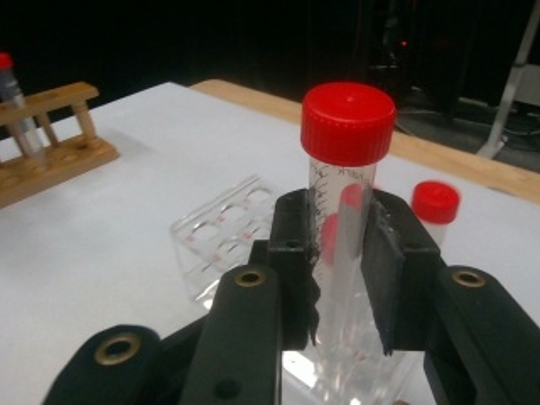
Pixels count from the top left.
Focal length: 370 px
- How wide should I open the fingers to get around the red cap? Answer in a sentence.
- The physical width of the red cap comes out to 0.017 m.
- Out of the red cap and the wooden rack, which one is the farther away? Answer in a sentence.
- Between the red cap and the wooden rack, the greater distance from the camera belongs to the wooden rack.
